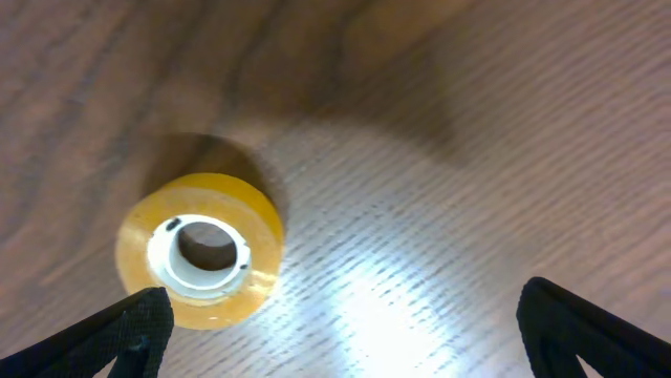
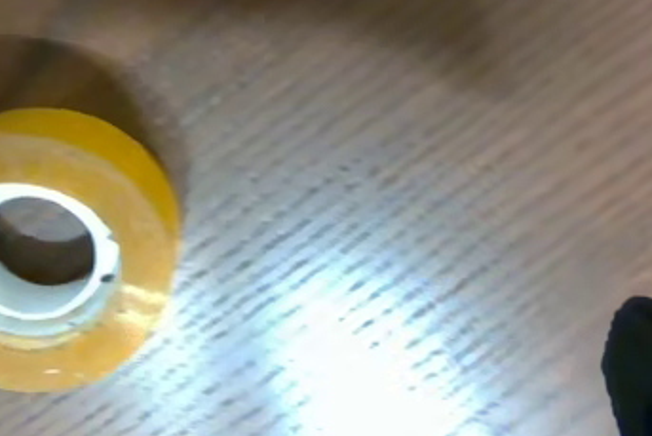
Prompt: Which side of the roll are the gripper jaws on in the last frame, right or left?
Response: Right.

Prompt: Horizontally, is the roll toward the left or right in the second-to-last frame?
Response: Left.

